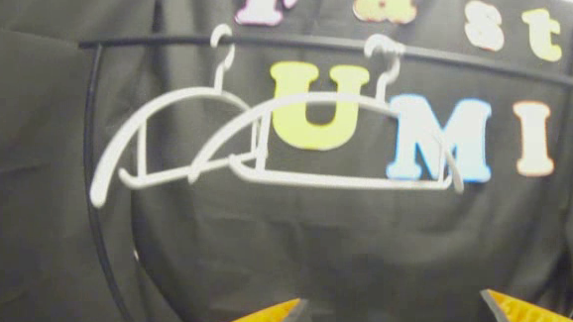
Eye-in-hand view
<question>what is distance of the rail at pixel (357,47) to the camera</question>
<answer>16.3in</answer>
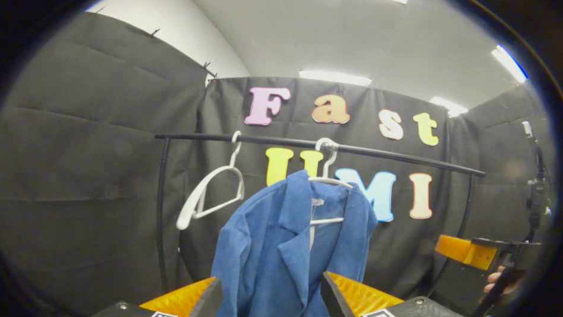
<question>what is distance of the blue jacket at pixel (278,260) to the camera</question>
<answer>12.8in</answer>
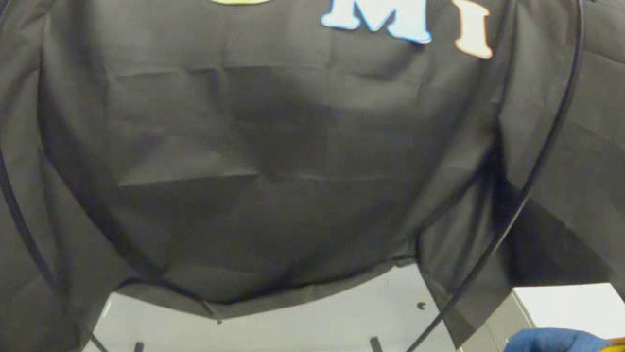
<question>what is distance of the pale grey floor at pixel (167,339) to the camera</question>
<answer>27.8in</answer>
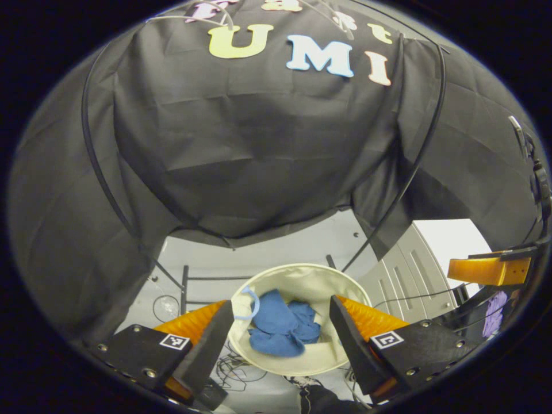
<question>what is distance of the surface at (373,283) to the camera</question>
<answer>25.3in</answer>
